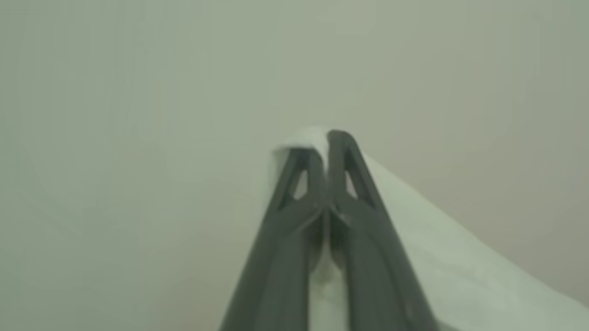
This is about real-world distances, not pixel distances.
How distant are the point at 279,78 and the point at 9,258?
16.5cm

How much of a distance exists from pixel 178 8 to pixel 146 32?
20 mm

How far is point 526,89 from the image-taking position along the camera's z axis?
27.5 centimetres

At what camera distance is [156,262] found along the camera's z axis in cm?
24.3

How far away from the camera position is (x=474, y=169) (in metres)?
0.280

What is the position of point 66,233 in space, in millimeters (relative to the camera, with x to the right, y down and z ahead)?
(-116, 34, 227)

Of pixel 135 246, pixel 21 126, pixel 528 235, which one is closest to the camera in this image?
pixel 21 126

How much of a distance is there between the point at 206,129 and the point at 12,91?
9.4 cm

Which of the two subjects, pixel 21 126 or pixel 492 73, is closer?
pixel 21 126

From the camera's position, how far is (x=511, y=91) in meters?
0.272

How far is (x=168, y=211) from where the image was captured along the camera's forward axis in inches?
9.36

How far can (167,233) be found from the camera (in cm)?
24.1

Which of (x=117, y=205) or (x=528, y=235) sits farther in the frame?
(x=528, y=235)

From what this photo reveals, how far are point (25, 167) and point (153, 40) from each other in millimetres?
88

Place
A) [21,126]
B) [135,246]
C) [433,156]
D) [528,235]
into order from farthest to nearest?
[528,235]
[433,156]
[135,246]
[21,126]

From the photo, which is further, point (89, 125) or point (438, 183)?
point (438, 183)

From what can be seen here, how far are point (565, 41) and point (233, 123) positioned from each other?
0.229 m

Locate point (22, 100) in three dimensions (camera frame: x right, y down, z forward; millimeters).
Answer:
(-131, -31, 205)

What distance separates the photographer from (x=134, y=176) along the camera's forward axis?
0.749 feet

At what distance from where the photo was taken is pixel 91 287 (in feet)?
0.780

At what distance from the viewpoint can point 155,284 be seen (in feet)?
0.807

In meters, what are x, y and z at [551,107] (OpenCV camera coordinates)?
(0.177, -0.039, 0.285)

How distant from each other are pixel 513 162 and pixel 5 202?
11.76 inches
